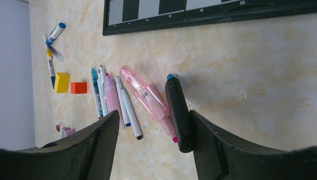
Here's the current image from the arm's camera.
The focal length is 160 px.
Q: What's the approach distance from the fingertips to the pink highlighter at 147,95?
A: ~0.049 metres
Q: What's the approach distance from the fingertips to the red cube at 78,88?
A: ~0.149 metres
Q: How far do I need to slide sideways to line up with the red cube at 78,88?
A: left 0.167 metres
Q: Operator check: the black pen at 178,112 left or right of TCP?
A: right
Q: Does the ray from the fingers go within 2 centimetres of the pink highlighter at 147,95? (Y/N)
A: N
